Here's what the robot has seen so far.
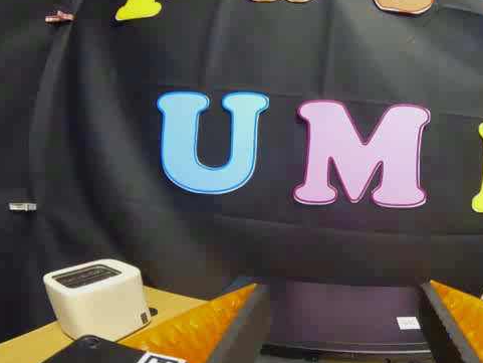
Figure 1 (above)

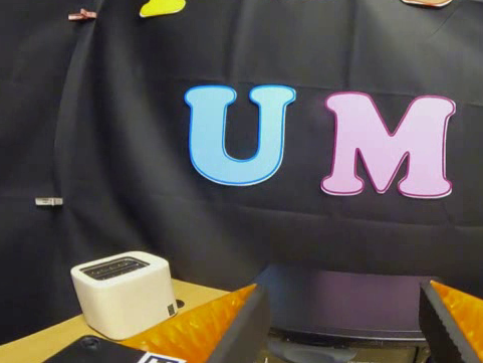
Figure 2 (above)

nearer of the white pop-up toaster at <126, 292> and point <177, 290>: white pop-up toaster at <126, 292>
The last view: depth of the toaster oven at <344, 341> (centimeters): 33.8
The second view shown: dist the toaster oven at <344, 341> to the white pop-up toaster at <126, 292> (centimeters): 40.3
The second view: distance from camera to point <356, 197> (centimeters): 81.7
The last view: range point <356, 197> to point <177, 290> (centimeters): 58.6
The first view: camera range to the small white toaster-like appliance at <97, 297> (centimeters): 53.3
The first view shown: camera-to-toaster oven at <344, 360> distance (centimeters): 32.3
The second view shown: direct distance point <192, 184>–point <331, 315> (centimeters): 63.1
